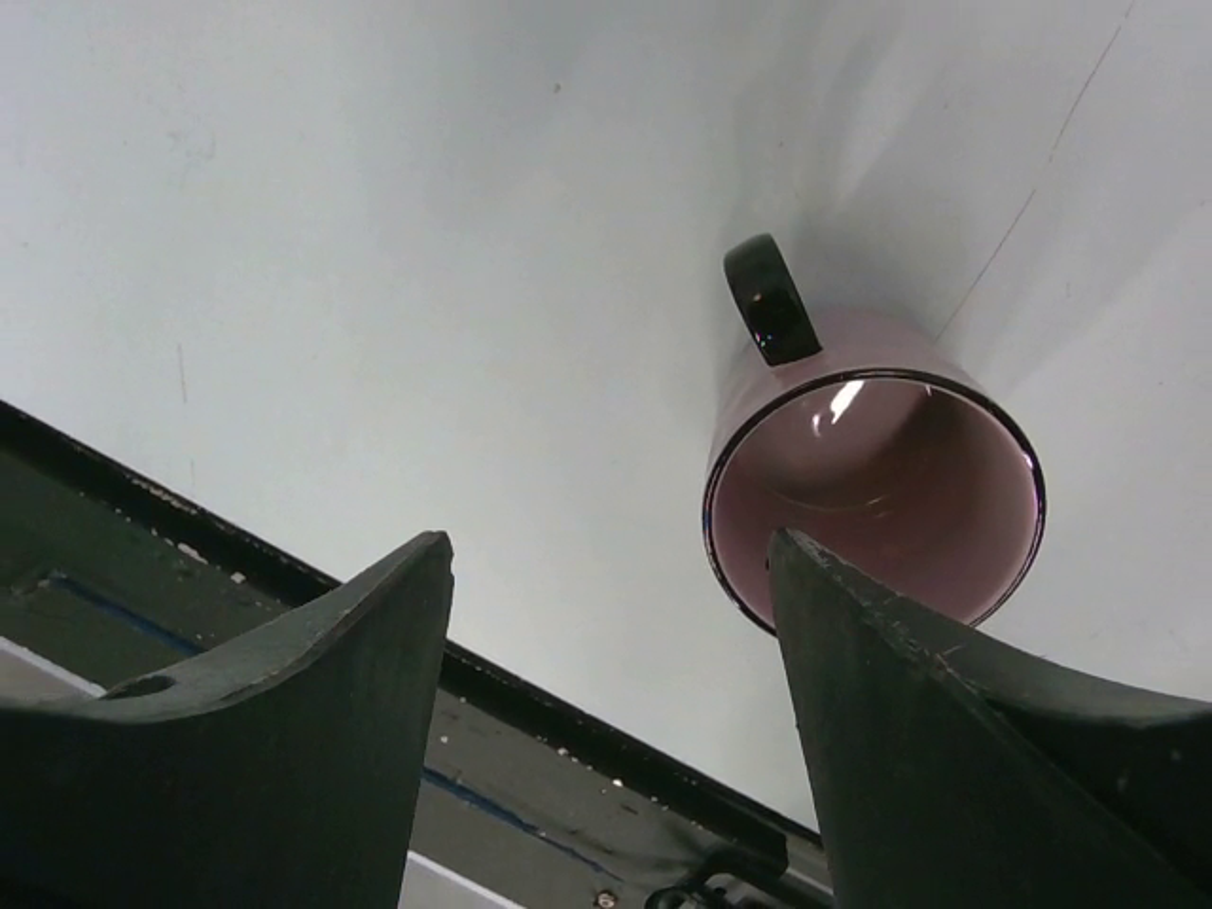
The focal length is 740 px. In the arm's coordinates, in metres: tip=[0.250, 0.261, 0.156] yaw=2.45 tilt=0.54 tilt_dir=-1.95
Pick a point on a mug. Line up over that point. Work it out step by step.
Mug: at (860, 444)
Where the gripper would land: (681, 369)
Offset right in the picture ≈ 0.067 m
Offset up in the picture ≈ -0.024 m
Picture right, in the arm's axes = (cos(yaw), sin(yaw)) = (cos(2.45), sin(2.45)) = (-0.770, 0.638)
Picture up, in the arm's axes = (-sin(yaw), cos(yaw)) = (-0.638, -0.770)
Move = offset right × picture right + offset up × picture up = 0.067 × (-0.770, 0.638) + (-0.024) × (-0.638, -0.770) = (-0.036, 0.061) m
New position = tip + move = (0.250, 0.261) + (-0.036, 0.061) = (0.214, 0.322) m
Distance to move = √((-0.036)² + 0.061²) = 0.071 m
Lined up before moving (within 0.02 m)? 0.071 ≥ 0.02, so no
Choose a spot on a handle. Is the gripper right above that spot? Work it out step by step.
Handle: at (764, 292)
Where the gripper would land: (681, 369)
Offset right in the picture ≈ 0.028 m
Offset up in the picture ≈ 0.041 m
Picture right, in the arm's axes = (cos(yaw), sin(yaw)) = (cos(2.45), sin(2.45)) = (-0.770, 0.638)
Picture up, in the arm's axes = (-sin(yaw), cos(yaw)) = (-0.638, -0.770)
Move = offset right × picture right + offset up × picture up = 0.028 × (-0.770, 0.638) + 0.041 × (-0.638, -0.770) = (-0.048, -0.014) m
New position = tip + move = (0.250, 0.261) + (-0.048, -0.014) = (0.202, 0.247) m
Distance to move = √((-0.048)² + (-0.014)²) = 0.050 m
Lined up (within 0.02 m)? 0.050 ≥ 0.02, so no
